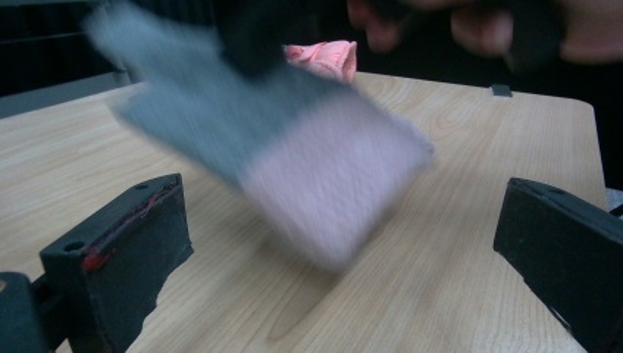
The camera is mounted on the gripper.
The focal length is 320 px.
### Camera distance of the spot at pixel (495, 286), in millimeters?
The camera is 161 millimeters from the spot at pixel (495, 286).

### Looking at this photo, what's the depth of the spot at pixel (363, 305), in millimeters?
I'd estimate 154 millimeters.

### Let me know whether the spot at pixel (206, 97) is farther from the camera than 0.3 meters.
no

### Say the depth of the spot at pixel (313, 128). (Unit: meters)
0.148 meters from the camera.

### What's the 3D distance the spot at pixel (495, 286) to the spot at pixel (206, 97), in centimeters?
They're about 16.9 centimeters apart.

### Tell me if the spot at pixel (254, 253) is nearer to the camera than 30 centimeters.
yes

